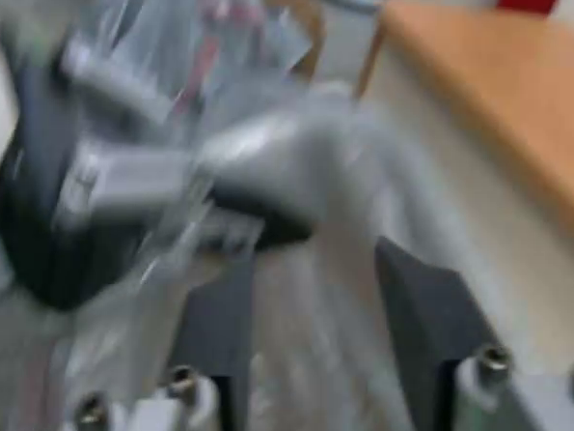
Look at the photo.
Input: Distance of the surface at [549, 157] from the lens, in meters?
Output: 0.325 meters.
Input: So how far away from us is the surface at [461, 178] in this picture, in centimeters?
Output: 38.3 centimeters.
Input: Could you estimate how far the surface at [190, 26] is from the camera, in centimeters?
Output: 68.9 centimeters.
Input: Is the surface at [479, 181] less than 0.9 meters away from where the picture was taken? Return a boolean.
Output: True
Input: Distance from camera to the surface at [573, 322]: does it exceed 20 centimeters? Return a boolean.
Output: True
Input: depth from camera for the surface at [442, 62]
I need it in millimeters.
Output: 378 millimeters.
